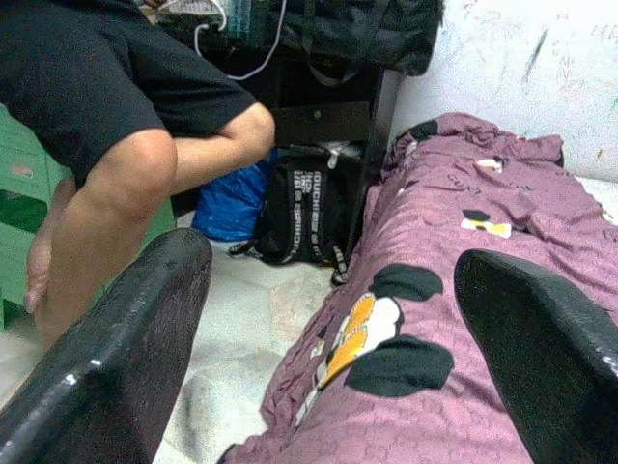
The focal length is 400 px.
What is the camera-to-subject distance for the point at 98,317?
0.203ft

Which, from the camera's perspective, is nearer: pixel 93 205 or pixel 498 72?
pixel 93 205

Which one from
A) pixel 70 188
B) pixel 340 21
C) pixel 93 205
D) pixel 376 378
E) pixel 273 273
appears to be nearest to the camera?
pixel 376 378

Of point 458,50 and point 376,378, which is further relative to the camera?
point 458,50

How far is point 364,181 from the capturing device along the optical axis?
1229 mm

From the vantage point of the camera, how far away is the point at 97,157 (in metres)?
0.583

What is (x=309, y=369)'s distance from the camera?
2.816 ft

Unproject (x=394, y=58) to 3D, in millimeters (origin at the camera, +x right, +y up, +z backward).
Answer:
(212, 440, -1008)

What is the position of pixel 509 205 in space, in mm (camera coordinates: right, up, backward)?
(413, 53, -821)

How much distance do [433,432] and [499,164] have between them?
0.980m

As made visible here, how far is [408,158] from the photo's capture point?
120.6cm

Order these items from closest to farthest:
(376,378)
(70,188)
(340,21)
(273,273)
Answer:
1. (376,378)
2. (70,188)
3. (340,21)
4. (273,273)

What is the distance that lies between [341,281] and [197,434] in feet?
2.043

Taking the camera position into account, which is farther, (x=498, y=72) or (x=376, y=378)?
(x=498, y=72)

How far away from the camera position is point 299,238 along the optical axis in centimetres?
127.9

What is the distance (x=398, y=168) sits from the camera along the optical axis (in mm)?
1234

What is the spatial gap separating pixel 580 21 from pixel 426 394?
1.378 metres

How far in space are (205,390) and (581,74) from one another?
1.418 meters

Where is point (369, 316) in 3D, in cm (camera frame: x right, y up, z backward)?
(6.9, -10.2, -46.9)

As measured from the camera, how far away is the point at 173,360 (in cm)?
7.8

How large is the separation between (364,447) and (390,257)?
35.2 centimetres

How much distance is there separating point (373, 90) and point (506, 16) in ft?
1.823

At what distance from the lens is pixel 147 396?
66mm
